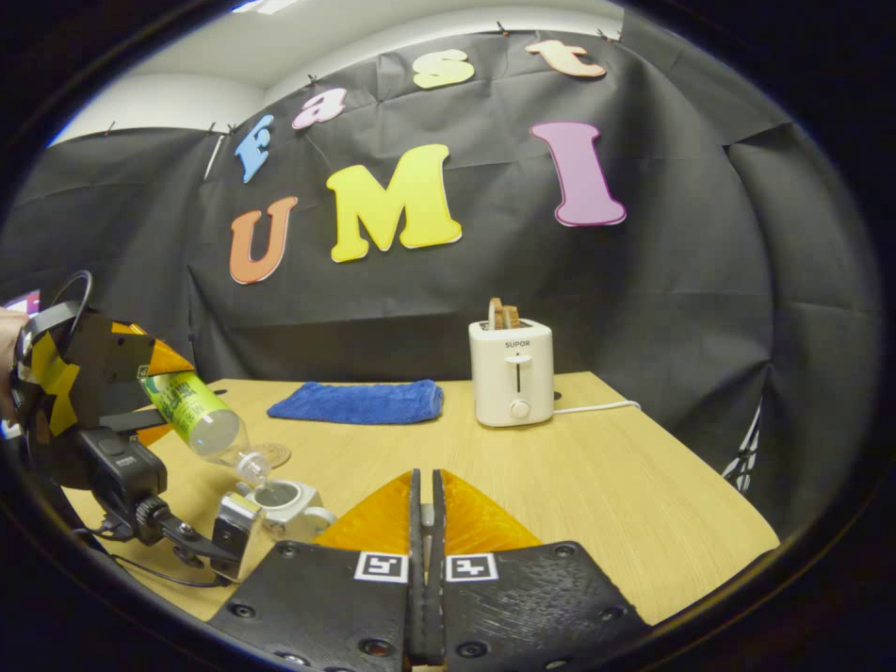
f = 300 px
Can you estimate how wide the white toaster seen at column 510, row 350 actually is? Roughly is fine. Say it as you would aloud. one hundred twenty millimetres
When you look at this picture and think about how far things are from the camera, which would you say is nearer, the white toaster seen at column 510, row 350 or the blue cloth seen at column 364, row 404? the white toaster
